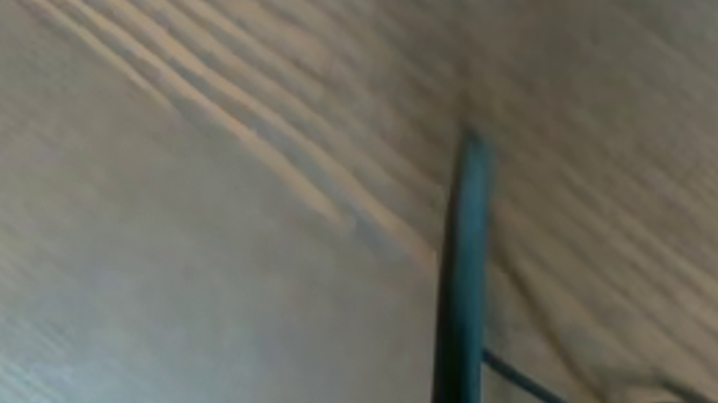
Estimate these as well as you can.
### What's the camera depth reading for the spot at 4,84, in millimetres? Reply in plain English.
335 millimetres from the camera.

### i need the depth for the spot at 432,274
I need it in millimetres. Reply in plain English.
Somewhere near 342 millimetres.

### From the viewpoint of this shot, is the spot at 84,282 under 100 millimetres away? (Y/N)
N

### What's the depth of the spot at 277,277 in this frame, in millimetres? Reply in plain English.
The depth is 335 millimetres.

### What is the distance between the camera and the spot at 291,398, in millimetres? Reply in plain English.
About 328 millimetres.

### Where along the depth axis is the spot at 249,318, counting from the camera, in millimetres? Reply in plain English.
331 millimetres from the camera.

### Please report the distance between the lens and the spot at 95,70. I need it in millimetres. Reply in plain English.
Approximately 340 millimetres.

